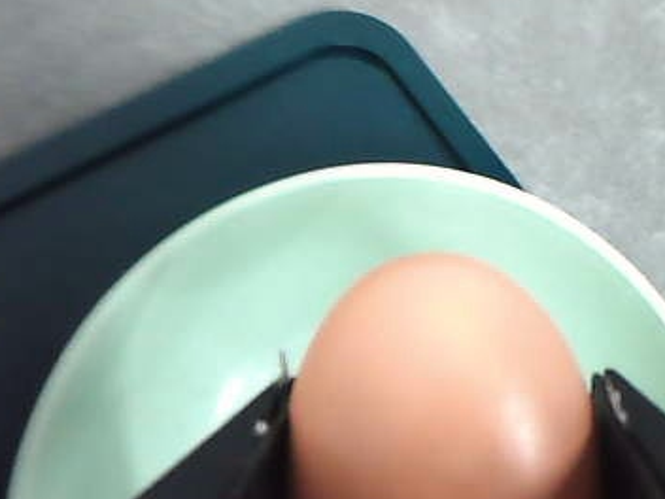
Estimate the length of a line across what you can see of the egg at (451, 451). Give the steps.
Real size ≈ 3.9 cm
Opposite edges: (291, 451), (594, 451)
Size in pixels = 594 − 291 = 303 px
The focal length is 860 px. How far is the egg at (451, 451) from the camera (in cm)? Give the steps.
Depth = focal length × real size ÷ size in pixels = 860 × 3.9 ÷ 303 = 11.1 cm
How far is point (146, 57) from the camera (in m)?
0.261
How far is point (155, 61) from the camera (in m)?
0.261
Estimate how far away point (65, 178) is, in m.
0.236
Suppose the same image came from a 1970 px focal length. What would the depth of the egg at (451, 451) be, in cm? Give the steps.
Depth = focal length × real size ÷ size in pixels = 1970 × 3.9 ÷ 303 = 25.4 cm
